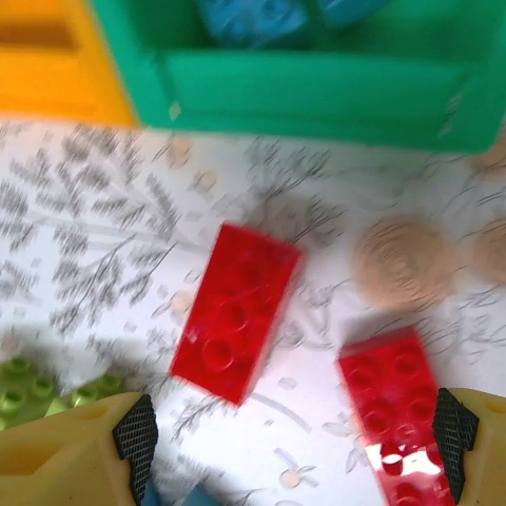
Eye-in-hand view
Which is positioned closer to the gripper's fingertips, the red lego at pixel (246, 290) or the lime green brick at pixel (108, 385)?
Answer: red lego
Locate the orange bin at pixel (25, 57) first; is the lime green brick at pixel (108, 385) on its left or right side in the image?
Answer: right
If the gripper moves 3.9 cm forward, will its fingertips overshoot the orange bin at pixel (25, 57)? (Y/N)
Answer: N.
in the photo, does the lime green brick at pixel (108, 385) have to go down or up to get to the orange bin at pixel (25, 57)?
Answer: up
